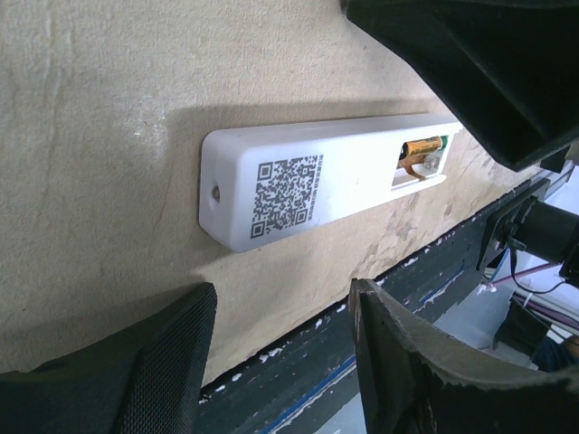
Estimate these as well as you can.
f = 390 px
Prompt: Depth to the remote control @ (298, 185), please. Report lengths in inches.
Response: Approximately 5.1in.

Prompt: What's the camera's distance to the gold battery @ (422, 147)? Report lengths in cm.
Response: About 18.5cm.

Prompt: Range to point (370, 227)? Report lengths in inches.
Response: Its depth is about 8.8in.

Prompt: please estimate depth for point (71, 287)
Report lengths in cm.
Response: Maybe 11.1cm.

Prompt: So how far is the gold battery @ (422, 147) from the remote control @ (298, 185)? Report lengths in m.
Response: Looks like 0.086m.

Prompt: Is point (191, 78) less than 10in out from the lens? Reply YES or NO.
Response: YES.

